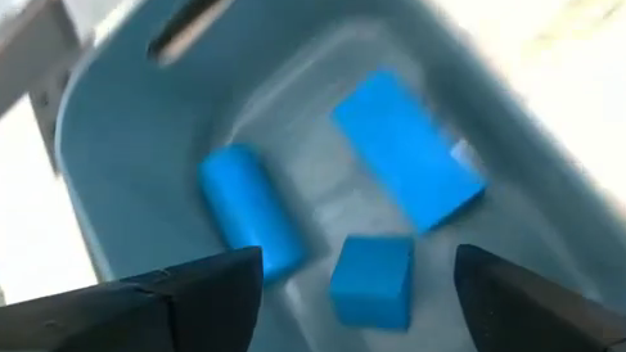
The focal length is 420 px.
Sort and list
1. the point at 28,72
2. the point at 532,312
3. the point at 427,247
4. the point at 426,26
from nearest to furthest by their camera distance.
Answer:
the point at 532,312 < the point at 426,26 < the point at 427,247 < the point at 28,72

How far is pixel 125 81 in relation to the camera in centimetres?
17.9

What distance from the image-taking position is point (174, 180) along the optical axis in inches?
8.27

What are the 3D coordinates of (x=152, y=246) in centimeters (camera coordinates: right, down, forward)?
(-7.1, 3.1, 18.4)

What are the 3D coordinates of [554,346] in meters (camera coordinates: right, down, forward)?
(0.039, 0.028, 0.065)

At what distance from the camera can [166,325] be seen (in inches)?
2.37

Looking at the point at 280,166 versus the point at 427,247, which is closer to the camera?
the point at 427,247

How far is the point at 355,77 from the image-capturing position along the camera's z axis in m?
0.20

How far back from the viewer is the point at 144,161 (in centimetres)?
19.8

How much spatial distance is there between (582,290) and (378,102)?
111mm

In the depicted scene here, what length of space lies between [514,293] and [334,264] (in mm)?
131

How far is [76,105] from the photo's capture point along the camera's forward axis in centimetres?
17.8

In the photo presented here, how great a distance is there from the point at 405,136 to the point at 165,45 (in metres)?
0.11

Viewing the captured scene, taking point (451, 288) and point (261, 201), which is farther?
point (261, 201)

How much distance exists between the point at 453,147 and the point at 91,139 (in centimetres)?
15.1

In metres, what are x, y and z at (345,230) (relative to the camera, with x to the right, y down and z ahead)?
(0.015, 0.026, 0.200)

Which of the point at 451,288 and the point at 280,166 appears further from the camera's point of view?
the point at 280,166

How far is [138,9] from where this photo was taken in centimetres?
16.6

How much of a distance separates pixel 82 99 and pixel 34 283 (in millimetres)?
179

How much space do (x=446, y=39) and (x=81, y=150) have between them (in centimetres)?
15.5

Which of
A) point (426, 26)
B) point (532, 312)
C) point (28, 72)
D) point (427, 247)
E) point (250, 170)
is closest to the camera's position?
point (532, 312)

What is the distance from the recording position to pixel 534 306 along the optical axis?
0.231 ft

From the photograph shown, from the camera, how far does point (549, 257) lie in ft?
0.55
